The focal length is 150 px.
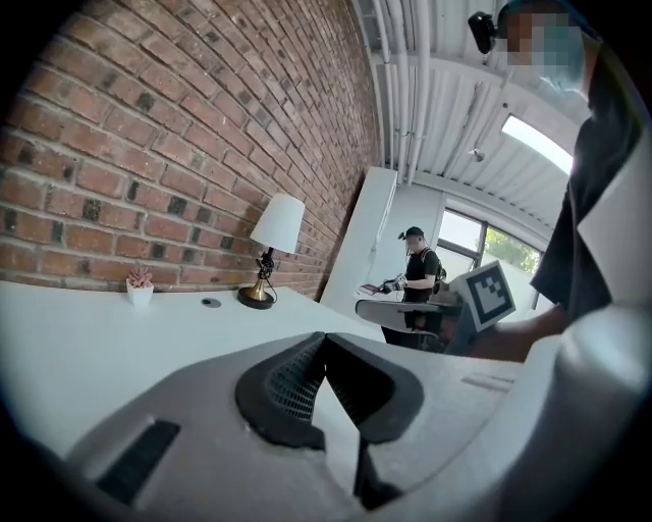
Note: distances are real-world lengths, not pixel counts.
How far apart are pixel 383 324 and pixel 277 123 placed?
651 millimetres

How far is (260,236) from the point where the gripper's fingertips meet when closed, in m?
0.412

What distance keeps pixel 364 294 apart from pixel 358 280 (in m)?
0.122

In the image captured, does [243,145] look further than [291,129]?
No

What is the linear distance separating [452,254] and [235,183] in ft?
10.820

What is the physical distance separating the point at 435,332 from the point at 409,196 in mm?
2848

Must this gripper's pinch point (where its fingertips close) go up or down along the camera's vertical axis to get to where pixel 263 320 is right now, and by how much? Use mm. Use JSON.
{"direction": "down", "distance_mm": 132}

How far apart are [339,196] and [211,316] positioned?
3.451 ft

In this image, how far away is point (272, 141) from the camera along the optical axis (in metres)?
0.440

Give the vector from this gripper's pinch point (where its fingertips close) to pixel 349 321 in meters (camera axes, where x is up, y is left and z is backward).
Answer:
(-0.241, -0.102, -0.583)

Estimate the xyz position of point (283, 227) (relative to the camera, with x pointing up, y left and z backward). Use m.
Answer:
(0.098, 0.133, -0.463)

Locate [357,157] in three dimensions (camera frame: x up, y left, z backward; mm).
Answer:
(837, -250, -1115)

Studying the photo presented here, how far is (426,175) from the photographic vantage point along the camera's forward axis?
2.215 metres

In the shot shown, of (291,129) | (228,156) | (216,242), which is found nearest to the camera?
(228,156)

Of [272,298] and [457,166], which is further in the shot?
[457,166]

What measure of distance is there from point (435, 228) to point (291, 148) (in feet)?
8.521

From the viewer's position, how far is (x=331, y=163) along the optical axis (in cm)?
82.6

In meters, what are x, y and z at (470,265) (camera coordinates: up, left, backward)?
(-0.116, -2.705, -2.280)

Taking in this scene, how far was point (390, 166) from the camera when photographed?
202.6cm

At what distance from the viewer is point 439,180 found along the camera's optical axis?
7.034 feet

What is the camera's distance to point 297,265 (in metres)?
0.894

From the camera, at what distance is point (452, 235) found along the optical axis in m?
2.396

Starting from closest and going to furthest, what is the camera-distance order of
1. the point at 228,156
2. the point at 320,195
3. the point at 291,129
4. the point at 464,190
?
the point at 228,156, the point at 291,129, the point at 320,195, the point at 464,190

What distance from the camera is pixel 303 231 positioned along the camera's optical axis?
2.707 feet

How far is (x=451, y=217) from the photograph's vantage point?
7.891 feet

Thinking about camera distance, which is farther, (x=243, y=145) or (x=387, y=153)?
(x=387, y=153)

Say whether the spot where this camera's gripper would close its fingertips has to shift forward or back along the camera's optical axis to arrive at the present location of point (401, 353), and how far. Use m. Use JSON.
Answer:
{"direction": "back", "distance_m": 0.038}
